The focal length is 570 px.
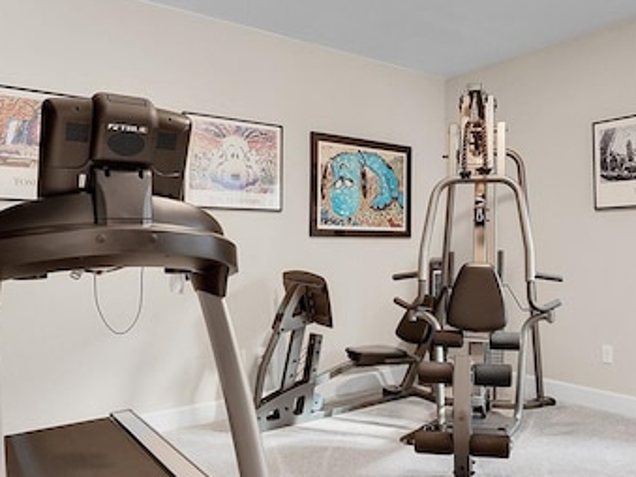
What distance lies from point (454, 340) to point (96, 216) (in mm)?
1463

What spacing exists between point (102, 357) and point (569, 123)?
11.1ft

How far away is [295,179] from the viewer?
13.7ft

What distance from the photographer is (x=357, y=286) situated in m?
4.46

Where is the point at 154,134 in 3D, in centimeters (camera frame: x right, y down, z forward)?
(-39, -26, 151)

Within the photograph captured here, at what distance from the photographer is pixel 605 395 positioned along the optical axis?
11.7 ft

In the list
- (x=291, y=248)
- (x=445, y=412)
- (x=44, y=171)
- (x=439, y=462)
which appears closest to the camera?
(x=44, y=171)

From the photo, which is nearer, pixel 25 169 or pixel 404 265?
pixel 25 169

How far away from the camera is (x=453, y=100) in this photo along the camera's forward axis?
487cm

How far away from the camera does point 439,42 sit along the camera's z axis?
13.3ft

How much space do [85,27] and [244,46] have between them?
95 centimetres

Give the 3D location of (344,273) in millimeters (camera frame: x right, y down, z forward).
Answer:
(224, 267, 4401)

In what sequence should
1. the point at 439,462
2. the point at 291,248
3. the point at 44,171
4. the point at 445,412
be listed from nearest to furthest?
the point at 44,171
the point at 439,462
the point at 445,412
the point at 291,248

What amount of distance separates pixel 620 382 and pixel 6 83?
3.99 meters

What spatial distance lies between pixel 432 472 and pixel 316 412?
114cm

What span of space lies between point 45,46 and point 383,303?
277 centimetres

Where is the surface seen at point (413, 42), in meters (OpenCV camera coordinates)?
(0.71, -1.42, 4.09)

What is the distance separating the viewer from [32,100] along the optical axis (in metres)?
3.38

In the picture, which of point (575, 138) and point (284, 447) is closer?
point (284, 447)

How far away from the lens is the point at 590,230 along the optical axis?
12.2 ft

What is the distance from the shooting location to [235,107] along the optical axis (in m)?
3.95

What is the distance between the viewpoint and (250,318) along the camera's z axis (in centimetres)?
396

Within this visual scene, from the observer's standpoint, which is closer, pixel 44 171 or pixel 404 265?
pixel 44 171
